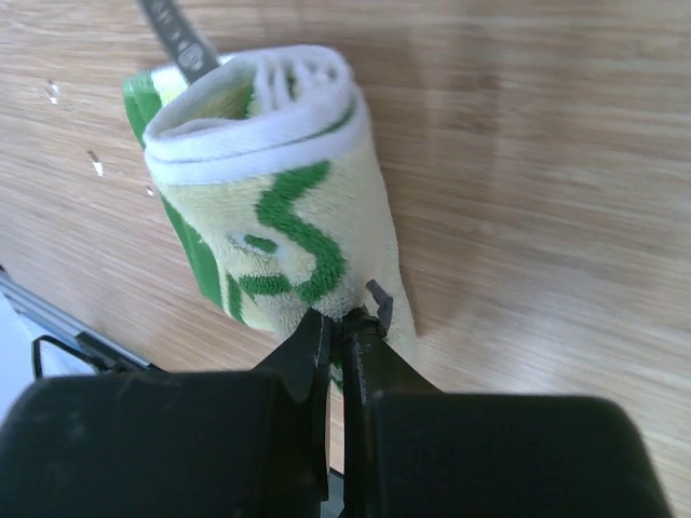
The approach-axis offset between the TCP and the towel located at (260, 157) is 5 millimeters.
To bring the tool in line with the towel, nudge it left.
